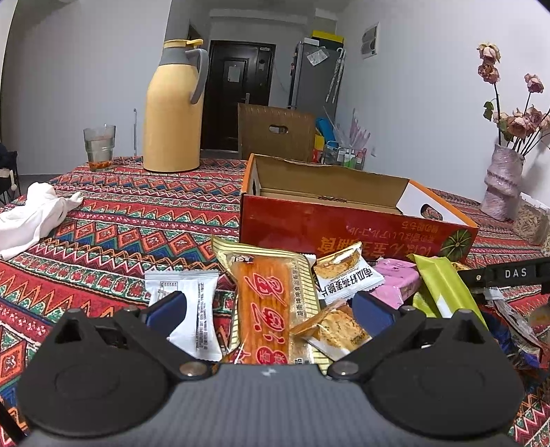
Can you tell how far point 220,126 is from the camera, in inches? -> 178.3 inches
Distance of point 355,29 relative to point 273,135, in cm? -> 220.9 centimetres
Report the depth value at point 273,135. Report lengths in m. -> 1.169 metres
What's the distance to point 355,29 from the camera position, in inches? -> 85.9 inches
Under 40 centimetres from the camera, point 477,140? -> no
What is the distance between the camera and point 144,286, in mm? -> 211 millimetres
